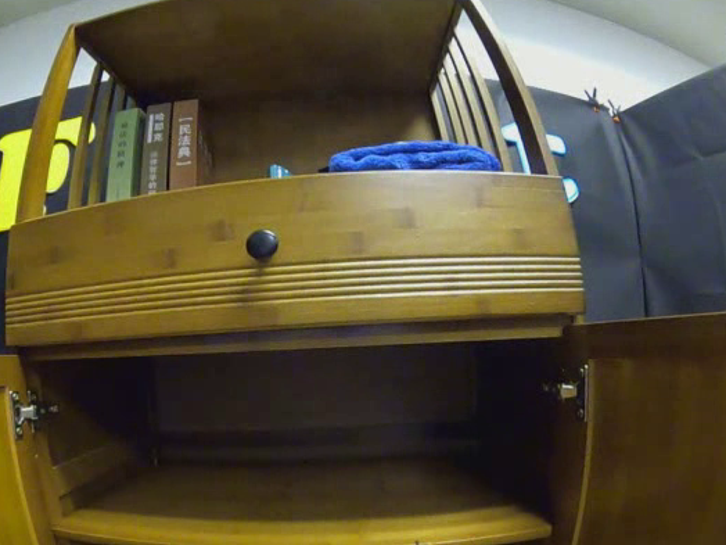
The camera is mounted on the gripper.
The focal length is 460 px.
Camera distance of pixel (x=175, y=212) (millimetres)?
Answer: 359 millimetres
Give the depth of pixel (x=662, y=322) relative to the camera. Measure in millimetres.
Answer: 253 millimetres
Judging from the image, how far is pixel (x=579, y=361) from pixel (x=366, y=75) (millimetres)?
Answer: 689 millimetres
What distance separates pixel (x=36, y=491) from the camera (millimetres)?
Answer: 295 millimetres
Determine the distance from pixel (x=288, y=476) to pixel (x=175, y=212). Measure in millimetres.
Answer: 447 millimetres
